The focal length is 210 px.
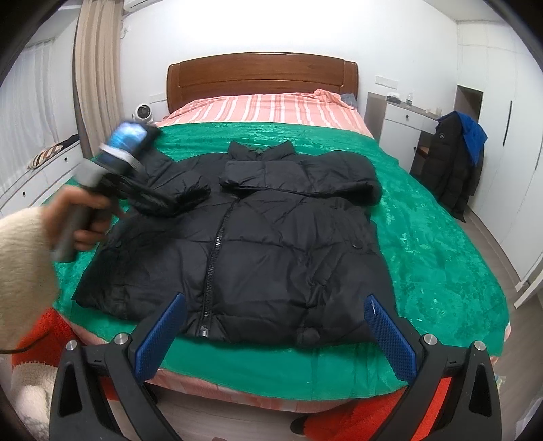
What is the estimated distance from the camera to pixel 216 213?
338mm

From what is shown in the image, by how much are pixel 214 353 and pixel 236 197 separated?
0.991 feet

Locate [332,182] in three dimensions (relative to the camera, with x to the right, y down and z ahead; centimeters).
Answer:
(13.1, -11.3, 44.3)

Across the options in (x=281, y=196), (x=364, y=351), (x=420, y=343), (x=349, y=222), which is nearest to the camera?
(x=420, y=343)

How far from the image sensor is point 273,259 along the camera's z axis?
26.5 centimetres

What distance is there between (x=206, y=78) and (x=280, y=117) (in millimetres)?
996

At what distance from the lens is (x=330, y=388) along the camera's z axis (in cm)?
19.4

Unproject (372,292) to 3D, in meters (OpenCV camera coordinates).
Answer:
(0.114, 0.070, 0.214)

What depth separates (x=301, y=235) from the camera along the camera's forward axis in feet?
0.983

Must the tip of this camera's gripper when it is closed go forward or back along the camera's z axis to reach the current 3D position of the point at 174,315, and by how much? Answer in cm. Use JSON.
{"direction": "back", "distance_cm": 3.5}

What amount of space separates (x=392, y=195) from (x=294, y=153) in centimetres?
32.9

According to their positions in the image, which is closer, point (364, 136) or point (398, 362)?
point (398, 362)

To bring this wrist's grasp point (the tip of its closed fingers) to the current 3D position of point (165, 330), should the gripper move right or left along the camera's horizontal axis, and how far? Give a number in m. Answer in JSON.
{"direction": "left", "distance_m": 0.054}

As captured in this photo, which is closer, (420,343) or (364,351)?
(420,343)

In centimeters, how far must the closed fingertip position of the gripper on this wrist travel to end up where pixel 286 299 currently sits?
10.8

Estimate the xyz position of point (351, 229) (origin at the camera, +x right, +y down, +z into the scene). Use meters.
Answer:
(0.117, -0.005, 0.297)

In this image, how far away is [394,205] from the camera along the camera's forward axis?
0.464 m

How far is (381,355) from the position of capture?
0.216 metres

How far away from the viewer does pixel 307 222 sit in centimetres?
31.6

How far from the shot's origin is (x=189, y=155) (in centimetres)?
66.3

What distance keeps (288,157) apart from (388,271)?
45.5 centimetres

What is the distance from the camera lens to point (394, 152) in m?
1.504

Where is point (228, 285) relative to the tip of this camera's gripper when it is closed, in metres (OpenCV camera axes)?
(-0.057, 0.026, 0.108)

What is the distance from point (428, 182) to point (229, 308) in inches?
71.35

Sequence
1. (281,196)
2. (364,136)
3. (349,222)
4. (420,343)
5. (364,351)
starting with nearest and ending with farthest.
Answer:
(420,343) → (364,351) → (349,222) → (281,196) → (364,136)

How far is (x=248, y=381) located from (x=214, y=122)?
127.6 centimetres

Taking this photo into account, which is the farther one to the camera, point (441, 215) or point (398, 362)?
point (441, 215)
